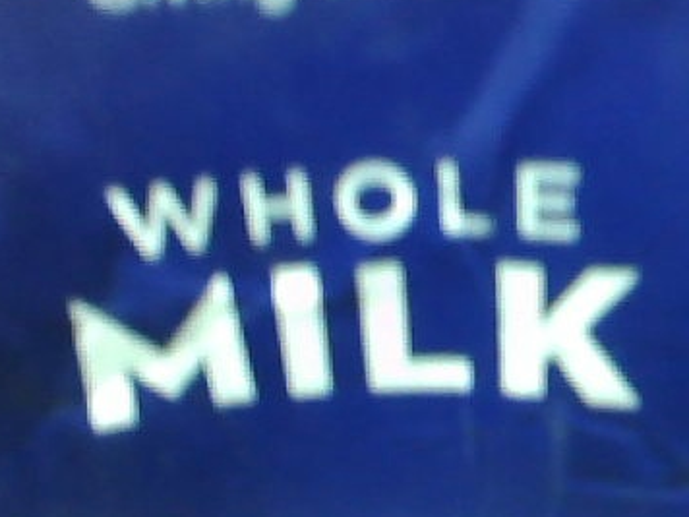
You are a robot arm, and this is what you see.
From the viewpoint of this photo, the surface at x=376, y=434 is 6.2 cm away.
From the viewpoint of this photo, the surface at x=142, y=426 is 6.2 cm away.
From the viewpoint of this photo, the surface at x=597, y=456 is 6.3 cm away.
From the viewpoint of this photo, the surface at x=252, y=446 is 6.3 cm away.
From the viewpoint of this photo, the surface at x=573, y=386 is 6.0 cm away.
From the viewpoint of this photo, the surface at x=459, y=496 is 6.5 cm away.
Looking through the camera, the surface at x=413, y=384 is about 6.1 cm away.
